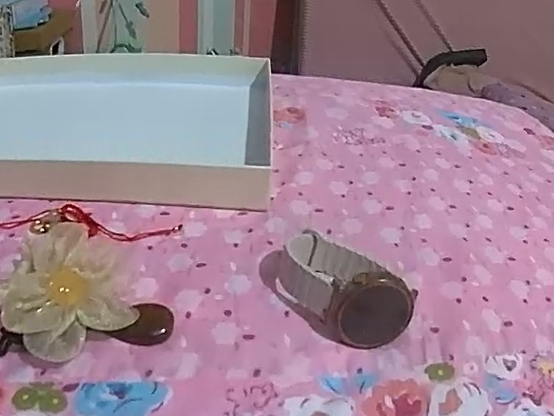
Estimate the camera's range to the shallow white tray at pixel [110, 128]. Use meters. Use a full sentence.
Measured from the camera, the shallow white tray at pixel [110, 128] is 0.443 m away.
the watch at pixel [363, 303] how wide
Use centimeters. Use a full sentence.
The real width of the watch at pixel [363, 303] is roughly 7.4 cm.
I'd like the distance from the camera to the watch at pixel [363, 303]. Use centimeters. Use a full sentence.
From the lens, the watch at pixel [363, 303] is about 25.1 cm away.
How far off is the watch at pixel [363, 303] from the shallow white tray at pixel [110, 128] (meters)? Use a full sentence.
The shallow white tray at pixel [110, 128] and the watch at pixel [363, 303] sit about 0.293 m from each other.
